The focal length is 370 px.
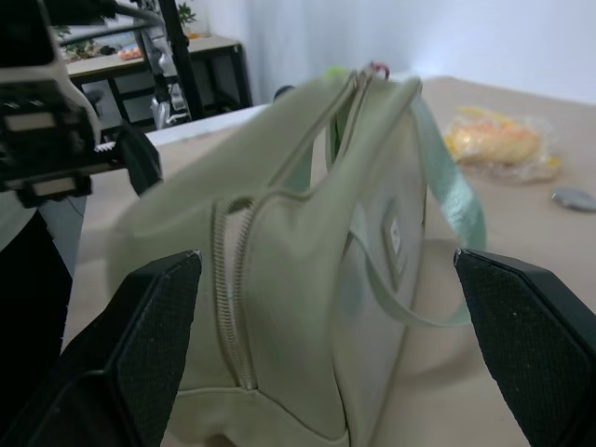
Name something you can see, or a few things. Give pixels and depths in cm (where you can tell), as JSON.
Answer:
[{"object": "little tag", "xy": [396, 234]}, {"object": "zipper", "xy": [234, 280], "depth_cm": 11.4}]

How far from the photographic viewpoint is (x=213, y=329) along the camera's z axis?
0.366 feet

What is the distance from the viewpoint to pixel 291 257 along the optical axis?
115mm

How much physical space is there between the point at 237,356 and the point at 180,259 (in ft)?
0.17

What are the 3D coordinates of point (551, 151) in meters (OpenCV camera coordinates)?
(0.286, -0.080, 0.402)

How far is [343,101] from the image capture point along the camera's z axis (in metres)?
0.19

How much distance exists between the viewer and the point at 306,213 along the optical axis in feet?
0.41

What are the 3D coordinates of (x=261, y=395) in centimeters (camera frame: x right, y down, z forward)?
(-1.1, 5.8, 12.4)

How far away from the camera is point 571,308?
0.215 feet

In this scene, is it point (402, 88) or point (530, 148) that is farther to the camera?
point (530, 148)

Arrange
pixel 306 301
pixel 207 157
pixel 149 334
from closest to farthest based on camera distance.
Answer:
1. pixel 149 334
2. pixel 306 301
3. pixel 207 157

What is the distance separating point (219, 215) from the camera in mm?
116

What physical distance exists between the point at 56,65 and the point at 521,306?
226mm

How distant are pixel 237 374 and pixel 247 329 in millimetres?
19

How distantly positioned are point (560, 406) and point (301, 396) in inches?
3.02

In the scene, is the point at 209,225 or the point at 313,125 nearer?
the point at 209,225

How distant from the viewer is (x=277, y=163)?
0.15m

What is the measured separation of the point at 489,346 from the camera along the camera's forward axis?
0.09 m
